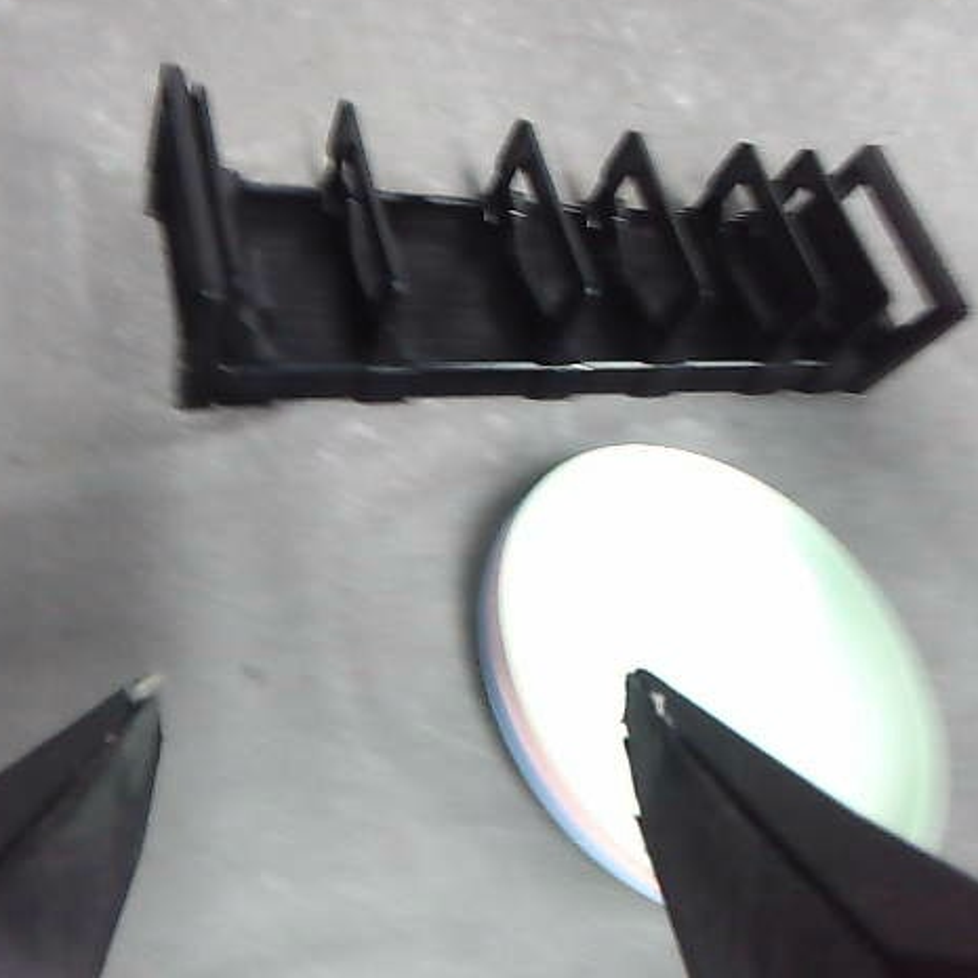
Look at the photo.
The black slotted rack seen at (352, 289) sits thirty-six centimetres from the gripper's fingertips.
